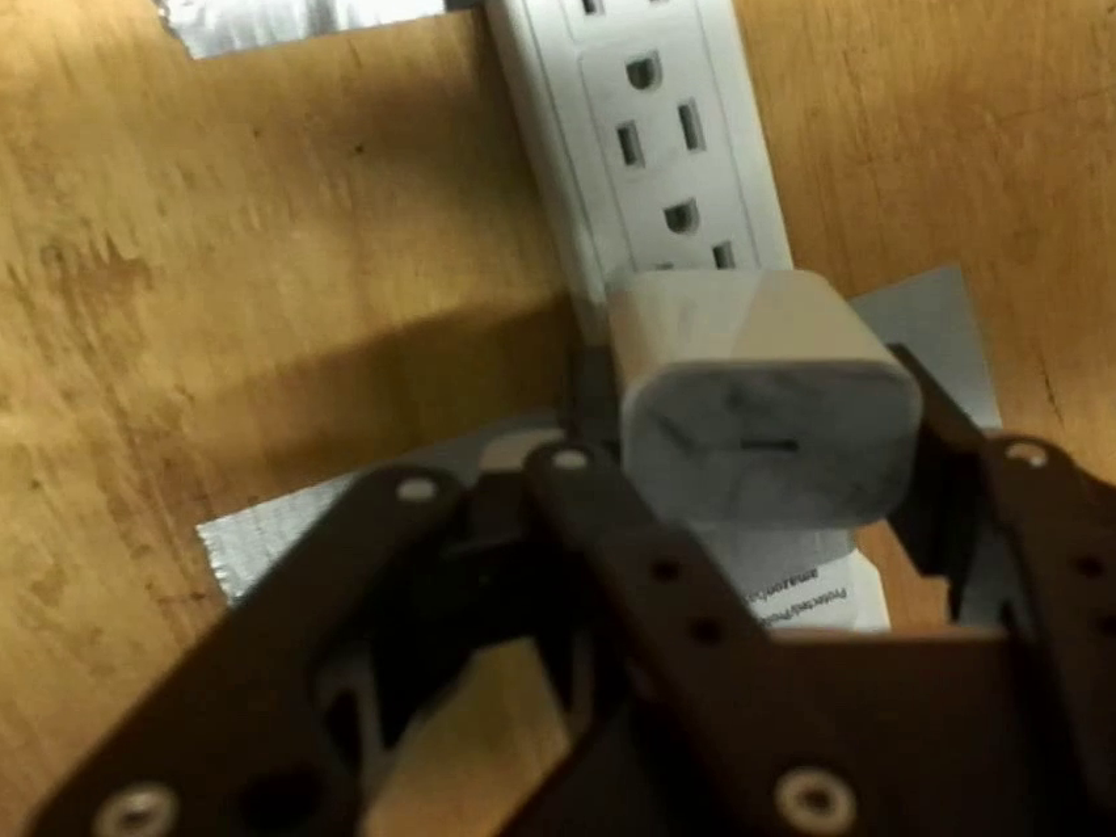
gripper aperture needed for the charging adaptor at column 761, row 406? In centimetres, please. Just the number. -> 4.3
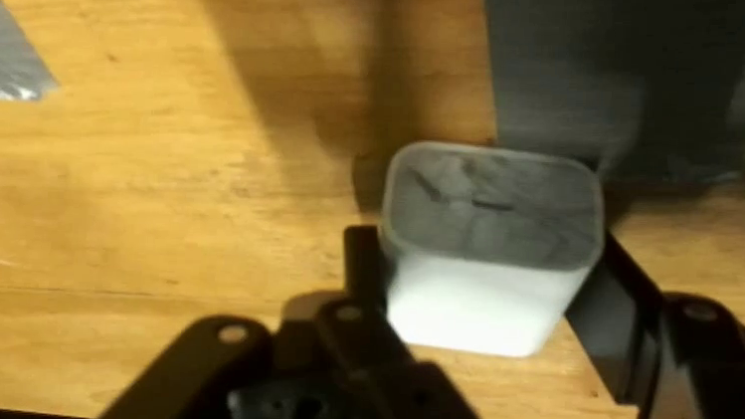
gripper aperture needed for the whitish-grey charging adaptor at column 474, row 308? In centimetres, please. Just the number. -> 4.1
